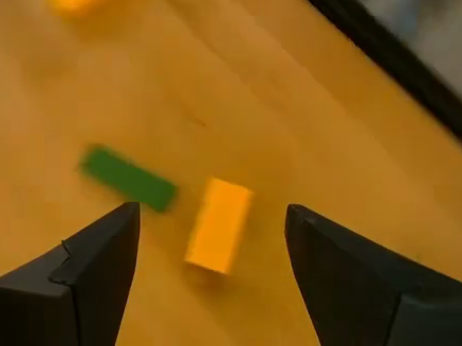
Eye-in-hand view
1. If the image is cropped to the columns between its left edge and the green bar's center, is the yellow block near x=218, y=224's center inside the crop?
no
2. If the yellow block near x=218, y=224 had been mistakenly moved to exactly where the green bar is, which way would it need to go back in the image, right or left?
right
